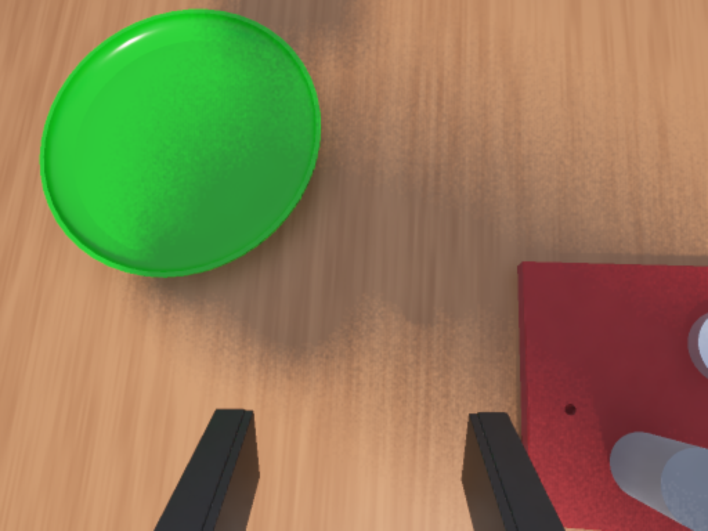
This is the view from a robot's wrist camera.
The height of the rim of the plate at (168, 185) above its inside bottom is 0.3 inches.
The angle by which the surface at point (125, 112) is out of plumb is 90 degrees.
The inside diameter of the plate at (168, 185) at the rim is 5.0 inches.
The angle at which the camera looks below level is 77 degrees.
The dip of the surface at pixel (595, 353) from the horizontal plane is 0 degrees.
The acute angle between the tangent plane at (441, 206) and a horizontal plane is 0 degrees.
